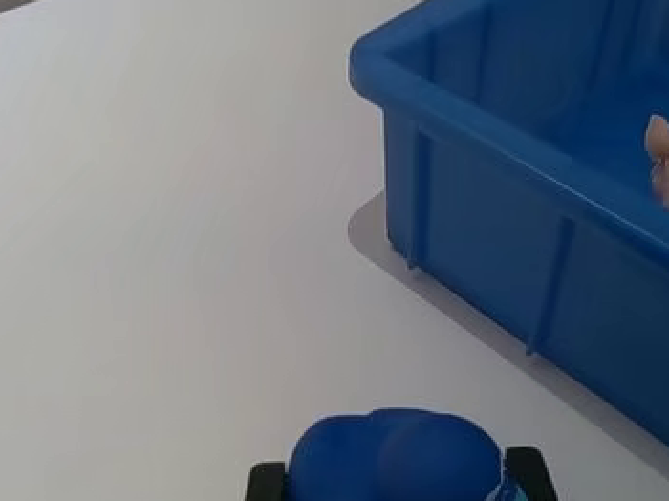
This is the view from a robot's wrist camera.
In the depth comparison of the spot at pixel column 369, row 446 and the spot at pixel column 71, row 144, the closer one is the spot at pixel column 369, row 446.
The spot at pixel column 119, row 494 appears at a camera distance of 192mm.
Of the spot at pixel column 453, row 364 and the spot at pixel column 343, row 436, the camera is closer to the spot at pixel column 343, row 436.
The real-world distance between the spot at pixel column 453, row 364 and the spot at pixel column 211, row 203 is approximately 104mm.
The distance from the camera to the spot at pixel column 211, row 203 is 265mm.
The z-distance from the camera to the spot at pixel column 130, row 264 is 246mm.
